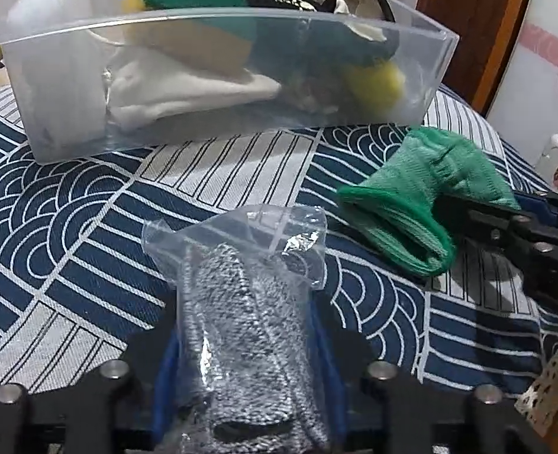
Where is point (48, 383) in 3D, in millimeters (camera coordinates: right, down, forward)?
(-73, 53, 93)

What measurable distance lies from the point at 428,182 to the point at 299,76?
3.31 inches

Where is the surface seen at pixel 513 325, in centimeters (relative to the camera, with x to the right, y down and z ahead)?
(11.5, 4.9, 14.6)

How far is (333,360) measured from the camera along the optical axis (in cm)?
8.7

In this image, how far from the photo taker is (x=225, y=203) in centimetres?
16.4

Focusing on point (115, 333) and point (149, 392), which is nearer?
point (149, 392)

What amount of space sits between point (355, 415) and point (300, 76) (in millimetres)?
160

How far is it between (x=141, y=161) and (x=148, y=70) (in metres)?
0.047

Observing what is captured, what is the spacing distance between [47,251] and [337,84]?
169mm

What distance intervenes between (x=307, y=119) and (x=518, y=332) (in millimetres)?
164

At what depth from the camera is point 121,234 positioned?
0.141m

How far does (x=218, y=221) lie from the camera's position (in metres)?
0.133

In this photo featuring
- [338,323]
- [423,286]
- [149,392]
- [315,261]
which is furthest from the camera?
[423,286]

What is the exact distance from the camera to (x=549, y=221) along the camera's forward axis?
144mm

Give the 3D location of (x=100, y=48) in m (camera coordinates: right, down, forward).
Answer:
(-0.071, -0.072, 0.121)

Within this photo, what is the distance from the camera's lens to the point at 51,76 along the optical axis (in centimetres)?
12.0

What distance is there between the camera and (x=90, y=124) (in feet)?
0.485

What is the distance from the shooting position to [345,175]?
19.2 centimetres

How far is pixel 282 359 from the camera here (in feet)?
0.307

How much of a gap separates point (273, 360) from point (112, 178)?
0.118m

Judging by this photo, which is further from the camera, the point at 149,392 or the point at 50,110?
the point at 50,110

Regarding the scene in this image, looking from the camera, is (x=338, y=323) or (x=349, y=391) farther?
(x=338, y=323)

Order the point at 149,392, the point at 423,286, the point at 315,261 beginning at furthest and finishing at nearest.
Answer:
1. the point at 423,286
2. the point at 315,261
3. the point at 149,392
